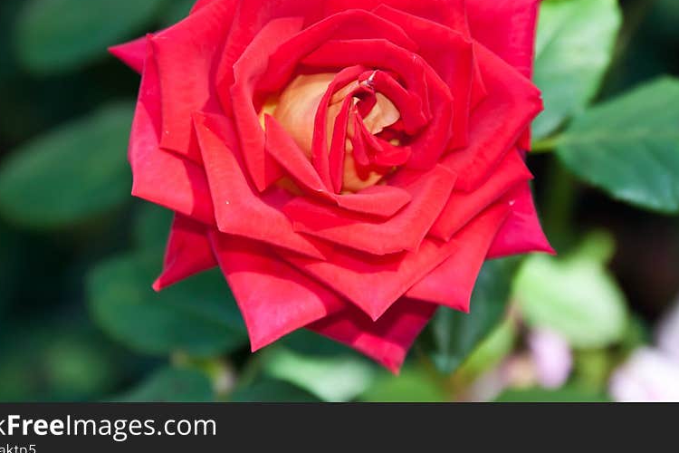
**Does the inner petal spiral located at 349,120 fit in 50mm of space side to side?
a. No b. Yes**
b

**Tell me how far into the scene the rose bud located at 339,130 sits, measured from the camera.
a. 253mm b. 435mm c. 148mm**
a

